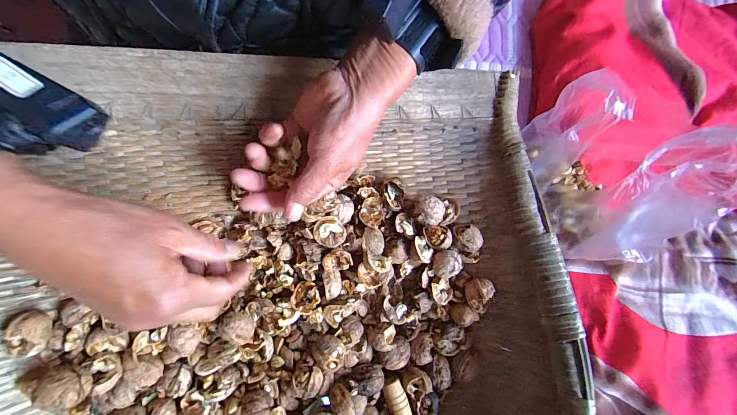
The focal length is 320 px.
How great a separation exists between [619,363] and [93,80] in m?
0.600

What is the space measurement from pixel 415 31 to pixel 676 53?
48.5 cm

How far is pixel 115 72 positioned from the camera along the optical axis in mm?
254

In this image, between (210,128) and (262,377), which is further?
(262,377)

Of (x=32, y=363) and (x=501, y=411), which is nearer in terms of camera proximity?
(x=32, y=363)

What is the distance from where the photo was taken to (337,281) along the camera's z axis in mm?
321

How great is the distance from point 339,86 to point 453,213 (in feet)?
0.603

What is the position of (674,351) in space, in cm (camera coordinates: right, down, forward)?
(37.2, 17.4, 38.5)

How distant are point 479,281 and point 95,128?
351 mm

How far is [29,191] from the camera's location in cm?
15.8

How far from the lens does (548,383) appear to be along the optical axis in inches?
12.53

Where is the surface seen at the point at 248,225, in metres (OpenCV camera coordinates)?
(-0.115, 0.017, 0.304)

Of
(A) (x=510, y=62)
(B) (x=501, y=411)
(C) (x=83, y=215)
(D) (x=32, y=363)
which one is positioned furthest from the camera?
(A) (x=510, y=62)

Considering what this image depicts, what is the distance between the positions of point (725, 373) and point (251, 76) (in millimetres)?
627

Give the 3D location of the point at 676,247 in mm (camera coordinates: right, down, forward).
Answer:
(424, 55, 436)

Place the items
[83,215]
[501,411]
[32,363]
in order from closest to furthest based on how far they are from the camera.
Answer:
[83,215], [32,363], [501,411]

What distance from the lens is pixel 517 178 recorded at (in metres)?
0.340

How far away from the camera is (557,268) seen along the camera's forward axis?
320 millimetres

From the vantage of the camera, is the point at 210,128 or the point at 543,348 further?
the point at 543,348

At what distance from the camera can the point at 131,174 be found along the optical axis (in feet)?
0.906

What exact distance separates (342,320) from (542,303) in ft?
0.676

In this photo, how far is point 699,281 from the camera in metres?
0.405

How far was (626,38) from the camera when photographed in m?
0.469
